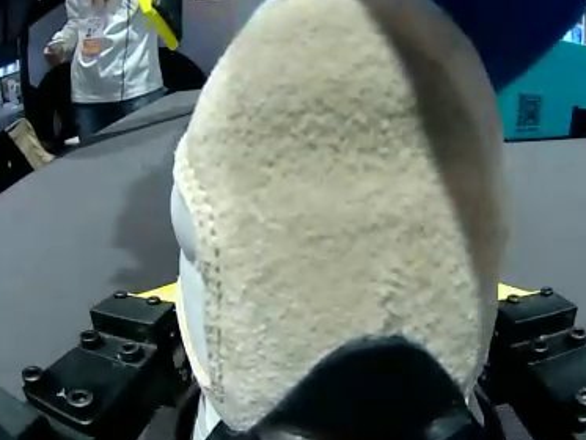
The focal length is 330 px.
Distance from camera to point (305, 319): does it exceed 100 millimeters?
Nope
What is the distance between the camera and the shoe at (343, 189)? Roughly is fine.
51 millimeters
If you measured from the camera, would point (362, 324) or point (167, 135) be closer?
Point (362, 324)
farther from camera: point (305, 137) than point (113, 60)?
Nope
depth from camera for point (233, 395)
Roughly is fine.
59 millimeters
